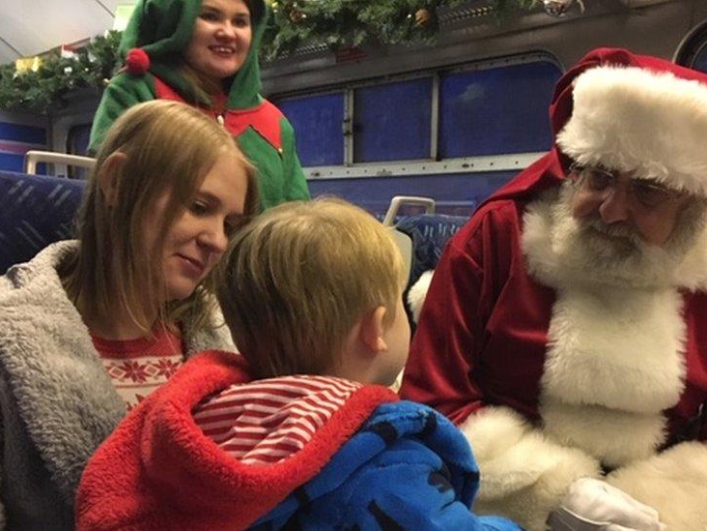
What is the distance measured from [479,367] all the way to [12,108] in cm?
605

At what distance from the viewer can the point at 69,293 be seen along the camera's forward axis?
1.19 m

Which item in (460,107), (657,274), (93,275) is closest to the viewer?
(93,275)

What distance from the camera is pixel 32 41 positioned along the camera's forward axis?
21.4 ft

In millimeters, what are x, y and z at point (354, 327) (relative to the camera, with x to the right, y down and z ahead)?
(2, 81, 969)

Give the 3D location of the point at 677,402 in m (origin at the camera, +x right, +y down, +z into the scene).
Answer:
(0.62, 0.26, 1.42)

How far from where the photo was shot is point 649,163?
1.34 m

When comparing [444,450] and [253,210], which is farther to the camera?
[253,210]

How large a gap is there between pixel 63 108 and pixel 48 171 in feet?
1.78

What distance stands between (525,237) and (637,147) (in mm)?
277

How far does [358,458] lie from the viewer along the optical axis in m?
0.83

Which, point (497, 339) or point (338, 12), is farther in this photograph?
point (338, 12)

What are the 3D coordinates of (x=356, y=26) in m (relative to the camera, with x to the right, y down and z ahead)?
(0.02, -1.24, 3.85)

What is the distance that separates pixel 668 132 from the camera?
1.35m

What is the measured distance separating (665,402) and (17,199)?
50.2 inches

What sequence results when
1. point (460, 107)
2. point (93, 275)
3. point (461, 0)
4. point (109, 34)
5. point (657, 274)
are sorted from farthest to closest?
point (109, 34), point (460, 107), point (461, 0), point (657, 274), point (93, 275)

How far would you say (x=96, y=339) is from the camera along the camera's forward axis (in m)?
1.19

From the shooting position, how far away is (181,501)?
78 cm

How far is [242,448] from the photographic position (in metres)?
0.81

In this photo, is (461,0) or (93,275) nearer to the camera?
(93,275)

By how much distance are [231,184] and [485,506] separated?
2.51 ft

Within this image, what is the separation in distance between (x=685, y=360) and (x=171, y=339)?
3.13 ft

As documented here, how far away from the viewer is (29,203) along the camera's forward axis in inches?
56.0
